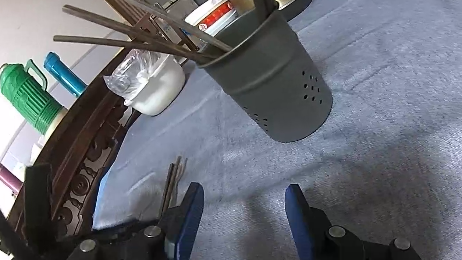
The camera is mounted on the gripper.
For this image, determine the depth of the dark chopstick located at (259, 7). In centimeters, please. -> roughly 13.0 centimeters
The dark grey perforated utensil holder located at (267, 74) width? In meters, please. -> roughly 0.066 meters
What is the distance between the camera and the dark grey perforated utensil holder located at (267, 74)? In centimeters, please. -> roughly 14.8 centimeters
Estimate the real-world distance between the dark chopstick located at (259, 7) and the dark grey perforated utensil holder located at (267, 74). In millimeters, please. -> roughly 45 millimeters
